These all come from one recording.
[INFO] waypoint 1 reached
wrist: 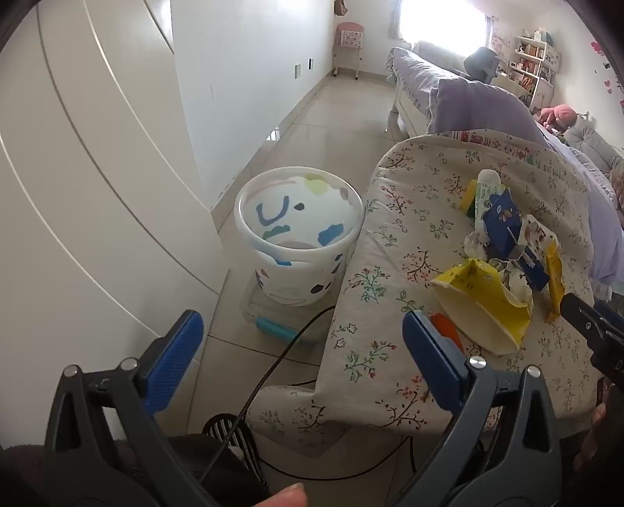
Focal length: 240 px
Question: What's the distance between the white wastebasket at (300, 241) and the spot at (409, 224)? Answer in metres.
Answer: 0.260 m.

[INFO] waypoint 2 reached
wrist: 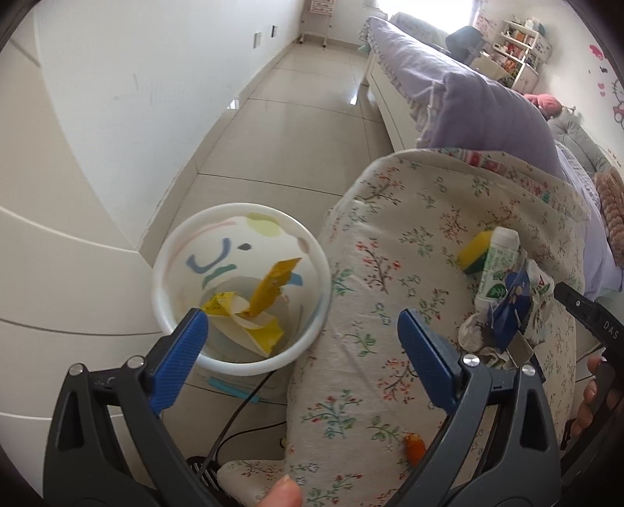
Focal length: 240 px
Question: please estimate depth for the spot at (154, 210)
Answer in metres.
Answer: 0.513 m.

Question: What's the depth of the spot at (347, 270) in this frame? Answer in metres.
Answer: 0.235 m.

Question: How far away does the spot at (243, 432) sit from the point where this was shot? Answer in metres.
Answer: 0.370 m.

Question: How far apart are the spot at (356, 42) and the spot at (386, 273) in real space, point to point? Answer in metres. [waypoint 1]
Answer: 3.078 m.

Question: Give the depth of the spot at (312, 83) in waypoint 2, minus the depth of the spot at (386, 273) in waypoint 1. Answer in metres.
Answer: 0.985 m.

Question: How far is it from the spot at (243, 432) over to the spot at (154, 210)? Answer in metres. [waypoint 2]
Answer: 0.547 m.

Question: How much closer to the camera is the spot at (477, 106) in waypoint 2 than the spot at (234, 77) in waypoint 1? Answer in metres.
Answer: 0.354 m.

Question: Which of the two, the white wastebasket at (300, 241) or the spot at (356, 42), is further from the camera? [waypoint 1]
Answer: The spot at (356, 42).

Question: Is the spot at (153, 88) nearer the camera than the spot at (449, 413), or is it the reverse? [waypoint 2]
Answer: The spot at (449, 413).

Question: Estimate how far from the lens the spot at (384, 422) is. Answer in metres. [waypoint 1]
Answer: 0.157 m.

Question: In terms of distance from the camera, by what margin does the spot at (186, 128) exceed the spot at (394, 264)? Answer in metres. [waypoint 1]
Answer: 0.056 m.

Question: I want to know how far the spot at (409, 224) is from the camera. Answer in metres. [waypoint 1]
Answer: 0.305 m.

